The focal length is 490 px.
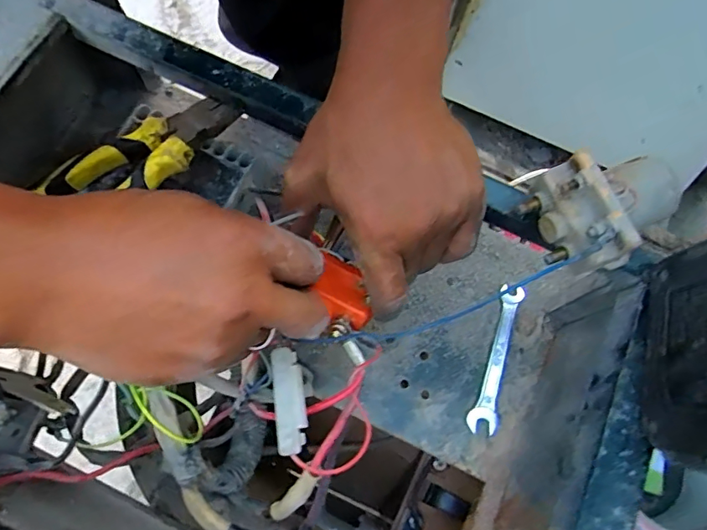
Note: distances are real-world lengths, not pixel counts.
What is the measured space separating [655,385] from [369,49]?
0.22m

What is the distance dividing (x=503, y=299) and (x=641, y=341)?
14.1 cm

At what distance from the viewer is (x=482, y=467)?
0.36m

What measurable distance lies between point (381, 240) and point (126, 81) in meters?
0.34

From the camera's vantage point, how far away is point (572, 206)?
24.6 centimetres

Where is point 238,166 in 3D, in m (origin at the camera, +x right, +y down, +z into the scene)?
(-0.089, -0.077, 0.385)

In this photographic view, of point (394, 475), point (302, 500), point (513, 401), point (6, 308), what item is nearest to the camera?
point (6, 308)

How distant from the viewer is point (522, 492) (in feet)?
1.08

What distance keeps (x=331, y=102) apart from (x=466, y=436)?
0.26 metres

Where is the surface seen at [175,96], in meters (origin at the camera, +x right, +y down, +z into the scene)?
(-0.162, -0.153, 0.453)

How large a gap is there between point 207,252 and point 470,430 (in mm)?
262

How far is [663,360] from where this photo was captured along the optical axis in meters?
0.24

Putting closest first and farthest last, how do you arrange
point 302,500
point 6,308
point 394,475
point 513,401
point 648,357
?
1. point 6,308
2. point 648,357
3. point 302,500
4. point 513,401
5. point 394,475

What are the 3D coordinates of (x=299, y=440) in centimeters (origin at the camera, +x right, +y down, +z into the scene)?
(-2.8, 9.1, 25.5)

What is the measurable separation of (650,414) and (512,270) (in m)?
0.18

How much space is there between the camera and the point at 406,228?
0.832 ft

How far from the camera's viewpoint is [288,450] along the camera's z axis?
0.833 feet

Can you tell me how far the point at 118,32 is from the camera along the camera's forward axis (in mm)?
314

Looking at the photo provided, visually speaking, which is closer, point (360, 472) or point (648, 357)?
point (648, 357)

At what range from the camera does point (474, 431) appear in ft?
1.22

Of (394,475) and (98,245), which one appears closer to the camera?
(98,245)

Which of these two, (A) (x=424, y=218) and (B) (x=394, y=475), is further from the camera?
(B) (x=394, y=475)

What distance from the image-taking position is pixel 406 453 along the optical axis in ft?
1.74
